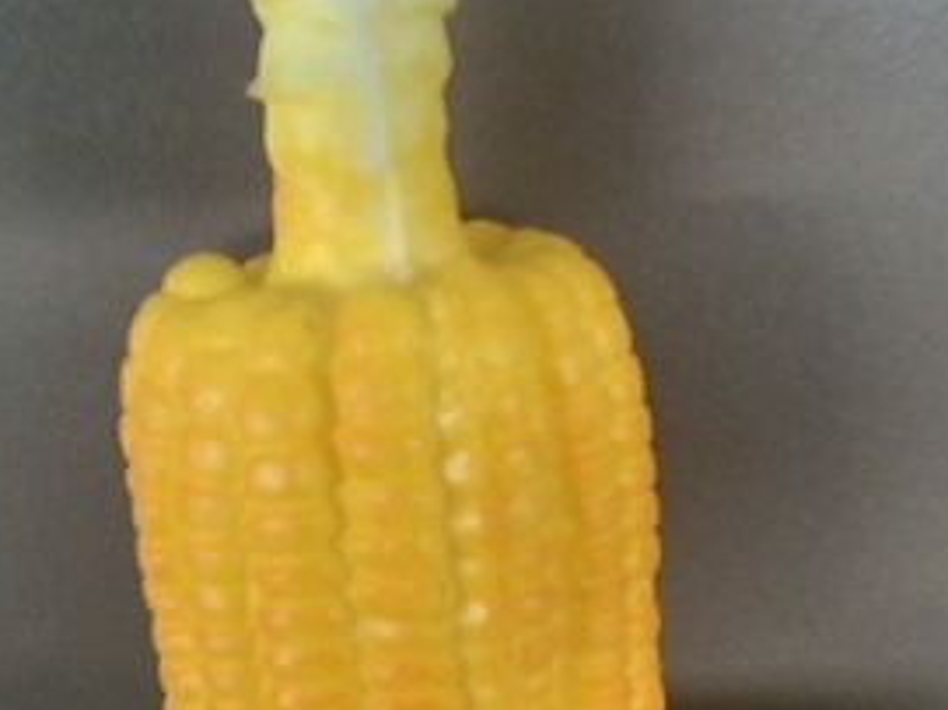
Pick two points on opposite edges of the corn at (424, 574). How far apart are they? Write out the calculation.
Actual size ≈ 4.9 cm
Endpoints: (147, 599), (656, 554)
Size in the image = √((656 − 147)² + (599 − 554)²) = 511 px
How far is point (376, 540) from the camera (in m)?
0.12
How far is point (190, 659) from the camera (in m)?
0.13
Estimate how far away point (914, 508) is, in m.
0.15
